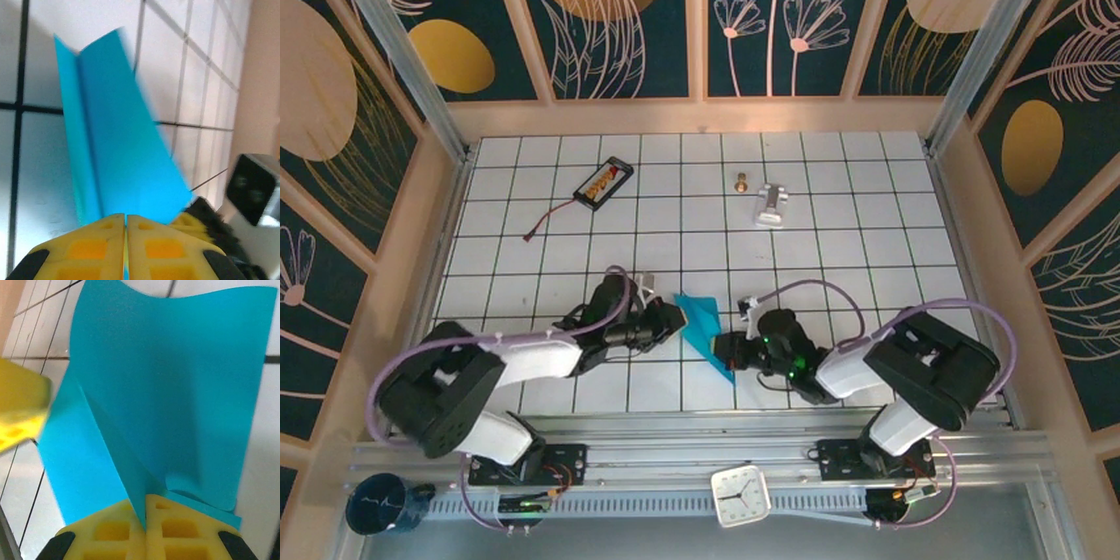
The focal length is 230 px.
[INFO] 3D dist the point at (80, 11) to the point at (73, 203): 11.8 centimeters
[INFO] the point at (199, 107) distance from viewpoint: 35.0 centimeters
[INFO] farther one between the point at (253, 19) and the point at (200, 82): the point at (253, 19)
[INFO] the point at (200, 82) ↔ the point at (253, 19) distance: 45.0 centimeters
